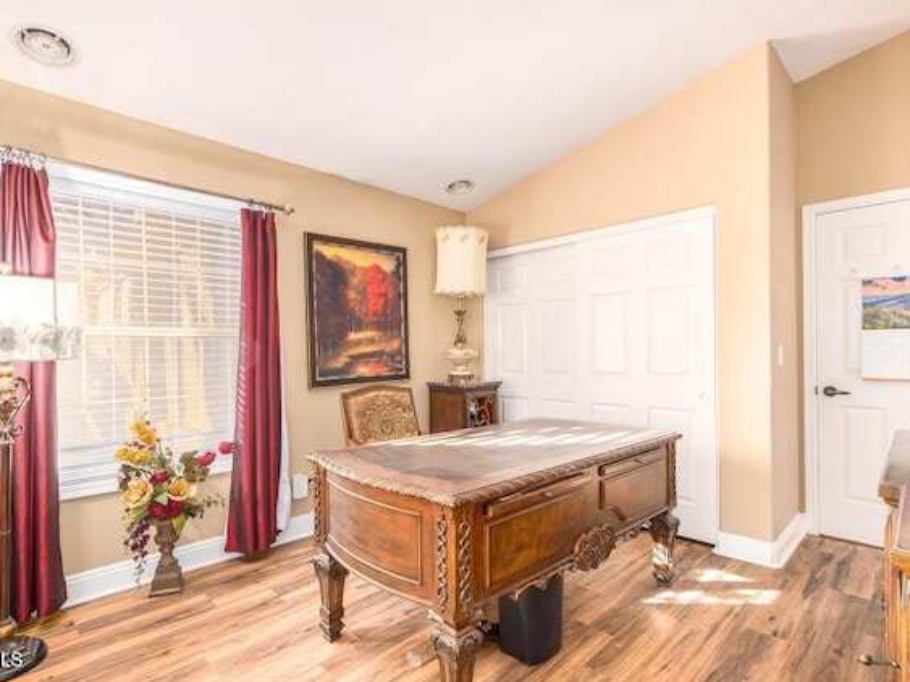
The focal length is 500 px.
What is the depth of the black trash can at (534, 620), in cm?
198.6
